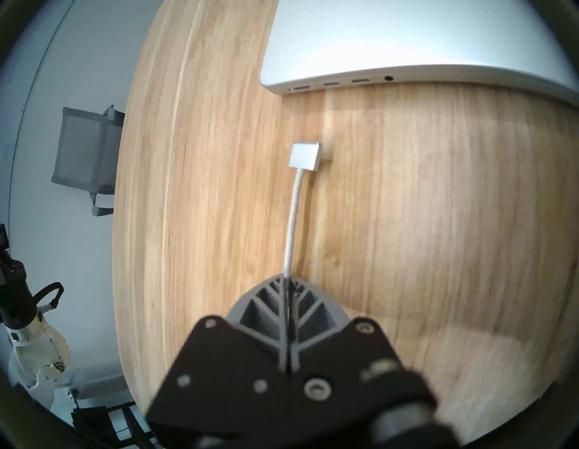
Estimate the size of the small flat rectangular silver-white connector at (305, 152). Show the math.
Actual size ≈ 1.3 cm
Edges: (302, 169), (307, 142)
Apparent size = √((307 - 302)² + (169 - 142)²) = 27 px
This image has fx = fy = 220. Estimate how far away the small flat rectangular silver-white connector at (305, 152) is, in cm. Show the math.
Distance = focal length · actual size / apparent size = 220 · 1.3 / 27 = 10.6 cm
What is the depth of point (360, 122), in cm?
10.1
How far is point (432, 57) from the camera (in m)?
0.066
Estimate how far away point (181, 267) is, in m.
0.210
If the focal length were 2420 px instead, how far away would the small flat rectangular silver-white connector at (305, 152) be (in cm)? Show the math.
Distance = focal length · actual size / apparent size = 2420 · 1.3 / 27 = 116.5 cm
